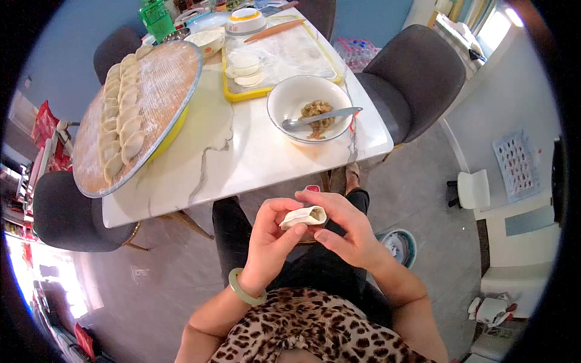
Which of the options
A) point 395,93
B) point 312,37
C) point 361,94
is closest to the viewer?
point 361,94

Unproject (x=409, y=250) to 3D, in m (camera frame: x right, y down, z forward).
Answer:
(0.670, 0.370, 0.765)

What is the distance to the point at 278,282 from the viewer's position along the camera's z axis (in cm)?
51.2

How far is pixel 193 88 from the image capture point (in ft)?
0.823

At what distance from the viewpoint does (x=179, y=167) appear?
1.171ft

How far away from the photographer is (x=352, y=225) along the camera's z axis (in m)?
0.215

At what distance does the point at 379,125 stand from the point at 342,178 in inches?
30.19

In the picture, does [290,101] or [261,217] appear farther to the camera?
[290,101]

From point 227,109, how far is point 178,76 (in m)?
0.148

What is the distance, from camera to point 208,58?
1.454 ft

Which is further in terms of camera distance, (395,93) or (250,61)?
(395,93)

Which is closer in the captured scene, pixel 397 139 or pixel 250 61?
pixel 250 61

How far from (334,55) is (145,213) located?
0.648 meters

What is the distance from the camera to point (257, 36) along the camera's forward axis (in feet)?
1.478

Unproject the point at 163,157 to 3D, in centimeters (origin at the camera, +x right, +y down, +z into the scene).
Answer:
(-27.5, -5.3, 36.4)

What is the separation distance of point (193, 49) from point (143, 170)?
0.978 feet

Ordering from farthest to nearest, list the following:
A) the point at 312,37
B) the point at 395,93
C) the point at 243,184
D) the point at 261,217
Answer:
the point at 395,93 > the point at 312,37 > the point at 243,184 > the point at 261,217

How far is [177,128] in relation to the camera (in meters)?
0.375

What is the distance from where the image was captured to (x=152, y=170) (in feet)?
1.158

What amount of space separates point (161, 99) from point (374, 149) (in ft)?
1.426

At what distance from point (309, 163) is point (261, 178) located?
9.5 cm

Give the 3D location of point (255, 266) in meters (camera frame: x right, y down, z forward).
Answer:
(-0.037, 0.117, 0.230)

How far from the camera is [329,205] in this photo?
0.228 m
